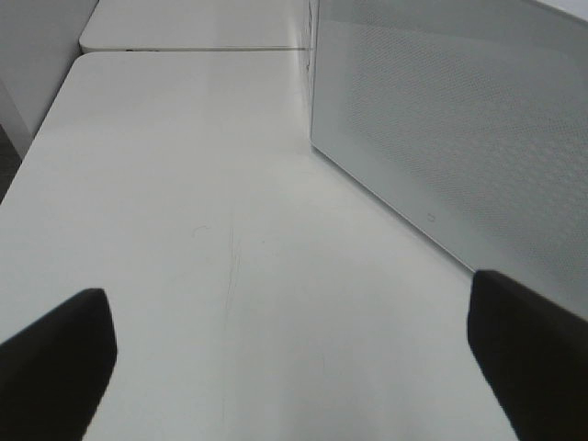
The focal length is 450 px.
Q: Is point (373, 374) or point (72, 131) the nearer one?
A: Point (373, 374).
Q: Work out how far point (211, 363) is from the camera's viewpoint.
A: ~374 mm.
Q: How distant is point (404, 321) from point (144, 317)?
A: ~230 mm.
